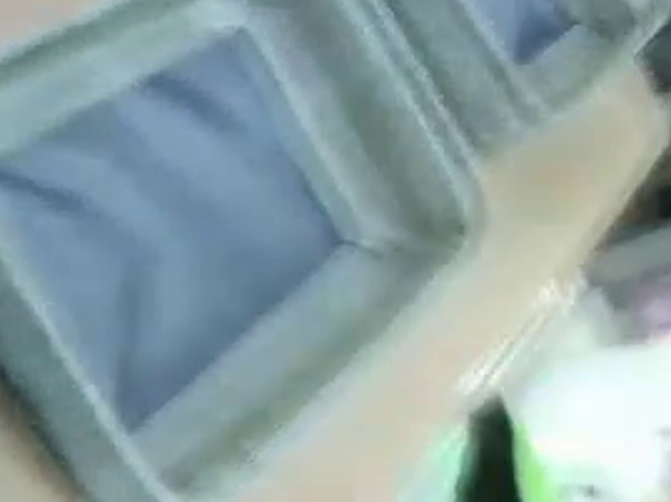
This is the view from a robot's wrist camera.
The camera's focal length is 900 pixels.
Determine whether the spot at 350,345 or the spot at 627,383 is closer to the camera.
the spot at 350,345
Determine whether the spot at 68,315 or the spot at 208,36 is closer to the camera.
the spot at 68,315
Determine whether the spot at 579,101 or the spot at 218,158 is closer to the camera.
the spot at 218,158
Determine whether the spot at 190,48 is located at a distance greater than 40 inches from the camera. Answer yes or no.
no
